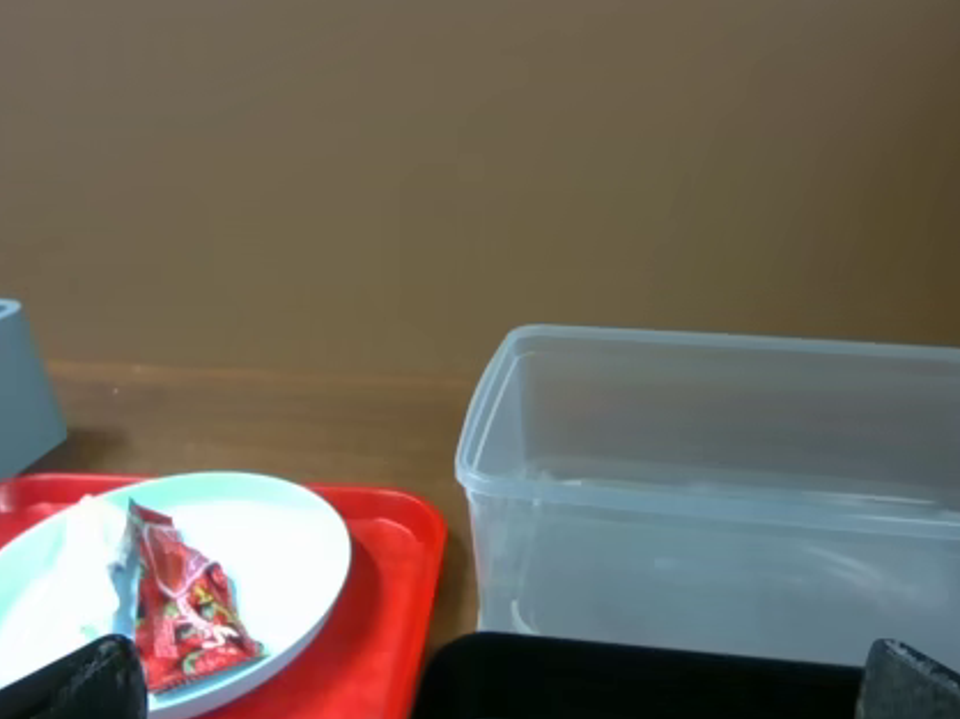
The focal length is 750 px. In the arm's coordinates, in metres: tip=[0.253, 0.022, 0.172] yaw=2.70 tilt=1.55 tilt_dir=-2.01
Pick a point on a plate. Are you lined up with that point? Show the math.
Plate: at (256, 520)
Going straight down, the gripper lands: below the picture
Offset right in the picture ≈ -0.141 m
Offset up in the picture ≈ 0.285 m
Picture right, in the arm's axes = (cos(yaw), sin(yaw)) = (cos(2.70), sin(2.70)) = (-0.904, 0.427)
Picture up, in the arm's axes = (-sin(yaw), cos(yaw)) = (-0.427, -0.904)
Move = offset right × picture right + offset up × picture up = -0.141 × (-0.904, 0.427) + 0.285 × (-0.427, -0.904) = (0.006, -0.318) m
New position = tip + move = (0.253, 0.022) + (0.006, -0.318) = (0.259, -0.296) m
Length of the move = √(0.006² + (-0.318)²) = 0.318 m
Lined up (within 0.02 m)? 0.318 ≥ 0.02, so no
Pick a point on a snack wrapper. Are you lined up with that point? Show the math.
Snack wrapper: at (194, 642)
Going straight down, the gripper lands: below the picture
Offset right in the picture ≈ -0.140 m
Offset up in the picture ≈ 0.187 m
Picture right, in the arm's axes = (cos(yaw), sin(yaw)) = (cos(2.70), sin(2.70)) = (-0.904, 0.427)
Picture up, in the arm's axes = (-sin(yaw), cos(yaw)) = (-0.427, -0.904)
Move = offset right × picture right + offset up × picture up = -0.140 × (-0.904, 0.427) + 0.187 × (-0.427, -0.904) = (0.047, -0.229) m
New position = tip + move = (0.253, 0.022) + (0.047, -0.229) = (0.300, -0.207) m
Length of the move = √(0.047² + (-0.229)²) = 0.234 m
Lined up (within 0.02 m)? 0.234 ≥ 0.02, so no
